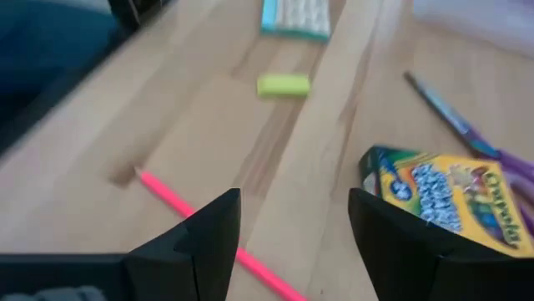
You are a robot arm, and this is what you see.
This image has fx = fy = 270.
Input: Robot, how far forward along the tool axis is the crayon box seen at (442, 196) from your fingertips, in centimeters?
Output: 6.6 cm
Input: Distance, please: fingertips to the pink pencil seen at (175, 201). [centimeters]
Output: 11.2 cm
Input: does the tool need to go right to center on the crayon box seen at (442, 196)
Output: Yes
